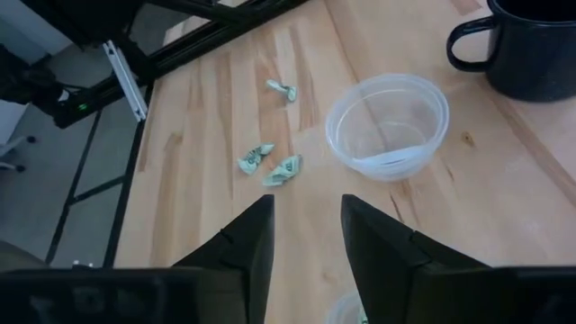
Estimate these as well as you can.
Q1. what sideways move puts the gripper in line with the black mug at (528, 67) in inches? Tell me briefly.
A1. From here, 7.5 in right.

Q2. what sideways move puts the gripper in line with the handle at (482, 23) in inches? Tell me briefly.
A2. From here, 6.2 in right.

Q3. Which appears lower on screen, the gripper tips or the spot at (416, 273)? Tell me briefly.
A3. In the picture, the spot at (416, 273) appears lower than the gripper tips.

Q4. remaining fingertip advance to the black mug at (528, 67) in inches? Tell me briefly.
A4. Something like 6.2 in.

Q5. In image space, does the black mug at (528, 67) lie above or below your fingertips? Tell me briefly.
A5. In the photo, the black mug at (528, 67) is above the fingertips.

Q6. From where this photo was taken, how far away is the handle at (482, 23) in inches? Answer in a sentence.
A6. It's 9.8 in away.

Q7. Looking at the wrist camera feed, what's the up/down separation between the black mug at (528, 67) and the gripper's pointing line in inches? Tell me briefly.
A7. Approximately 1.7 in up.

